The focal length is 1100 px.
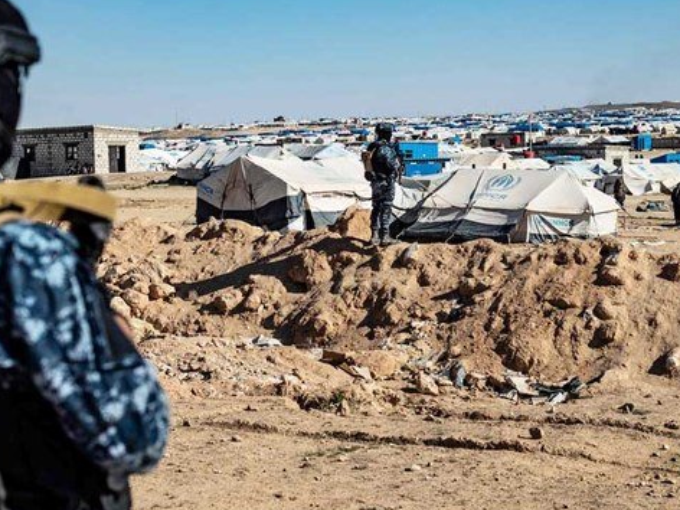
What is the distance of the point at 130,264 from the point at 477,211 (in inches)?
248

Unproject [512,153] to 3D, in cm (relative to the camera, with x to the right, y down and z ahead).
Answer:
(913, -540, 5912)

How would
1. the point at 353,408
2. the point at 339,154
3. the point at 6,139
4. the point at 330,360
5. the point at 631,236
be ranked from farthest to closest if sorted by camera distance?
the point at 339,154 > the point at 631,236 > the point at 330,360 > the point at 353,408 > the point at 6,139

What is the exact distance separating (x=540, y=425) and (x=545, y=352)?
2925mm

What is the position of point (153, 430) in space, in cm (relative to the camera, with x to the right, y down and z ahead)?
(-35, 33, 206)

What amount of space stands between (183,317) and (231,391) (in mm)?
4331

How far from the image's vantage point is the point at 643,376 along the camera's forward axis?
42.8 ft

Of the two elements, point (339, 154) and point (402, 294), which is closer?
point (402, 294)

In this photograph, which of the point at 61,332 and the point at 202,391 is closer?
the point at 61,332

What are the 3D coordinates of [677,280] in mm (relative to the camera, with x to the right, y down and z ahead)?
(4276, 319, 14232)

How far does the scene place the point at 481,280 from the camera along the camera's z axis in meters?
15.0

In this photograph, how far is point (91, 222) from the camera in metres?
2.17

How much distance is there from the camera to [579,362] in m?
13.4

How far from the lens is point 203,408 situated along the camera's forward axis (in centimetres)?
1100

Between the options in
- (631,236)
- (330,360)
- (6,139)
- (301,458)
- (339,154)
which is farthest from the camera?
(339,154)

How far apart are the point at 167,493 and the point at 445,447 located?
2.75 meters

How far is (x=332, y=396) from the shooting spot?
452 inches

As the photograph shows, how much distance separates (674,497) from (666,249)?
14000mm

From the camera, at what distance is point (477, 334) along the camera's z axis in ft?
46.5

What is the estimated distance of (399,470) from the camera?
887 cm

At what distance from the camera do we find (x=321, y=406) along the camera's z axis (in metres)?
11.3

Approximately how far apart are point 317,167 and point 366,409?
15.9m

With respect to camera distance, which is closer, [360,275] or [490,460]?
[490,460]
